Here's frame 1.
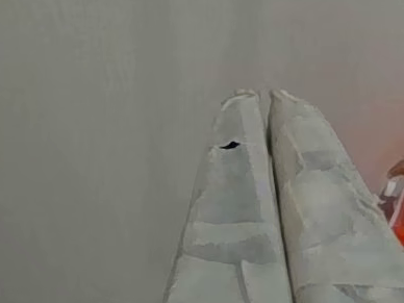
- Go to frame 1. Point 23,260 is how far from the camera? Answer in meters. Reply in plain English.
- Estimated at 0.424m.
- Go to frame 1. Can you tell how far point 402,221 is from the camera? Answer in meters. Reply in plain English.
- The depth is 0.633m.
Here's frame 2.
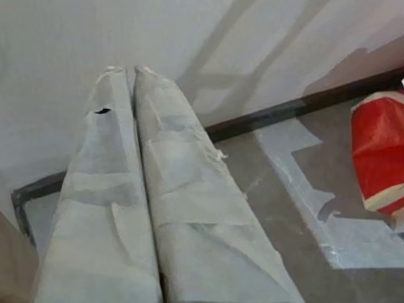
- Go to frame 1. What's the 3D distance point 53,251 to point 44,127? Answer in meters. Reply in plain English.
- Roughly 0.103m.
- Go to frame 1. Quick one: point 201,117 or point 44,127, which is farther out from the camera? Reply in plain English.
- The farther one is point 201,117.
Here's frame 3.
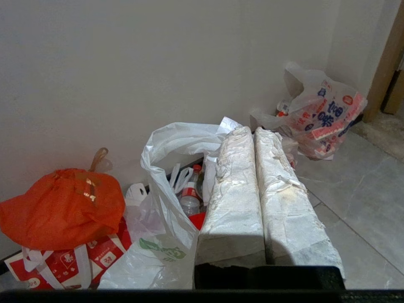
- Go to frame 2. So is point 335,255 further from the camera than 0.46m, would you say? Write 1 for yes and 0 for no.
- 1
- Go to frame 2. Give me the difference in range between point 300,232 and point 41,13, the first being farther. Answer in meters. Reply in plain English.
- About 0.423m.
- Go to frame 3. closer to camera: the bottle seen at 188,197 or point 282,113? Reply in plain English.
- It looks like the bottle seen at 188,197 is nearer.
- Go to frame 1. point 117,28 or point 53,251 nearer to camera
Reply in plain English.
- Looks like point 117,28.
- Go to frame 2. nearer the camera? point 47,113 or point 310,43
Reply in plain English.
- The nearer one is point 47,113.
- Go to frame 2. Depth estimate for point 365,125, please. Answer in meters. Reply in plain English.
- Roughly 0.784m from the viewpoint.
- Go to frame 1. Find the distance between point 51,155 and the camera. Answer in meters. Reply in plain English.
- Estimated at 0.382m.
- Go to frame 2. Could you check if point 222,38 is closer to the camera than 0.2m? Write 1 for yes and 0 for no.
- 0
